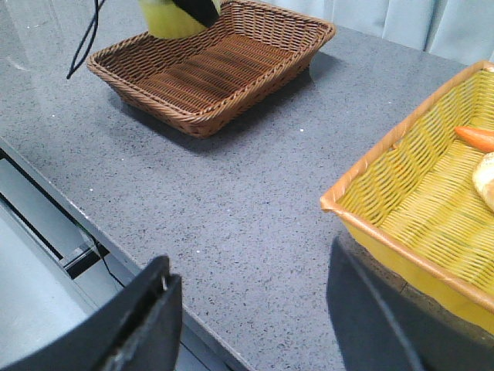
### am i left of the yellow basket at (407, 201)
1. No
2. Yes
2

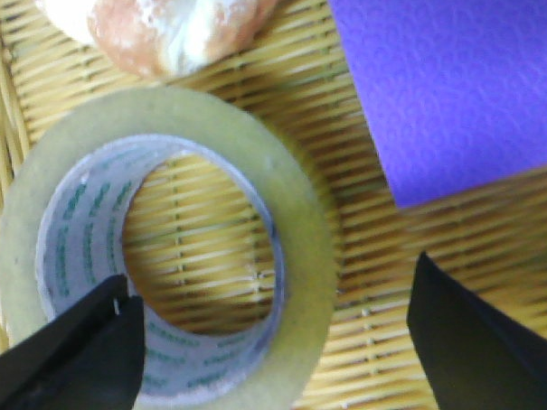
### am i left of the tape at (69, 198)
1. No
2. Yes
1

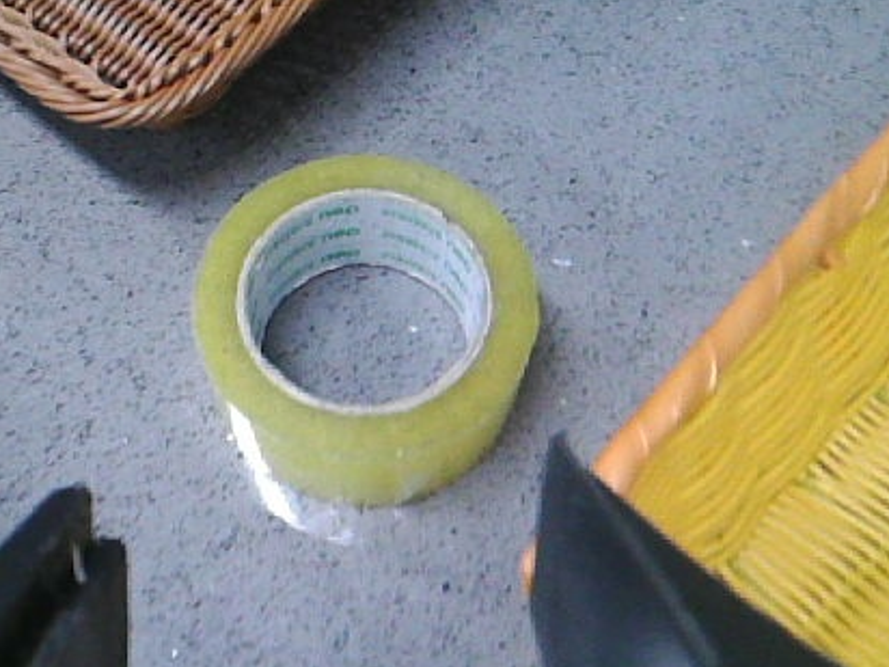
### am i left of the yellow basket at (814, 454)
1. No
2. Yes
2

